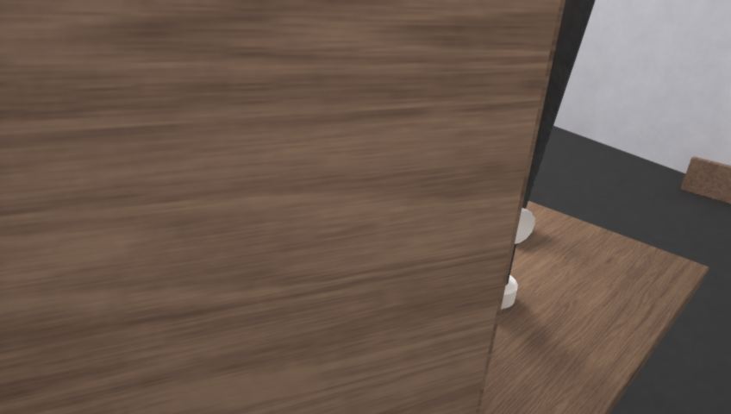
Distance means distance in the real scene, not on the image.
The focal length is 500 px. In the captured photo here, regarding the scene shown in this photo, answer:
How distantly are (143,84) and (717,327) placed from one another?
7.800 ft

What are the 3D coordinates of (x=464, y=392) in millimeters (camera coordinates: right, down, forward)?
(87, 163, 438)

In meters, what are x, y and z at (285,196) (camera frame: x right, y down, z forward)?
(-0.047, -0.006, 0.290)

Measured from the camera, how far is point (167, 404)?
32.1 centimetres

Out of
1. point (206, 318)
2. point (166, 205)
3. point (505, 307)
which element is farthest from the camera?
point (505, 307)

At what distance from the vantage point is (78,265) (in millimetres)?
261

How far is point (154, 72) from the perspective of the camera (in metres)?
0.236

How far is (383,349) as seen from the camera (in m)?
0.376

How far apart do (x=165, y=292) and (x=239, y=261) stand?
4.5 cm

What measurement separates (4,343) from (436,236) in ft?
0.857

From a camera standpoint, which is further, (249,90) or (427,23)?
(427,23)

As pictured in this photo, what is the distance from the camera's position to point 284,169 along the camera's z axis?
28.2 centimetres

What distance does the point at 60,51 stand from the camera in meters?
0.218

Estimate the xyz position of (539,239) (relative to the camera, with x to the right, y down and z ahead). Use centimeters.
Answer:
(35.5, 6.6, 101.2)

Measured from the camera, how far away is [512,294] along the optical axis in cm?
78.6

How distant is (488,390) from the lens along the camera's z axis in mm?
639

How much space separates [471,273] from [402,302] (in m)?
0.060

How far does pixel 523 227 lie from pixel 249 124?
56.4 cm

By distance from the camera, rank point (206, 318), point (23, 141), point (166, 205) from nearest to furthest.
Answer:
point (23, 141) → point (166, 205) → point (206, 318)

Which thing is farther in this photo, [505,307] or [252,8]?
[505,307]

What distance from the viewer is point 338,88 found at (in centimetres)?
27.4

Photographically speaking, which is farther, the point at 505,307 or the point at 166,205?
the point at 505,307

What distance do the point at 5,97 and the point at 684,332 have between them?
2.296 meters
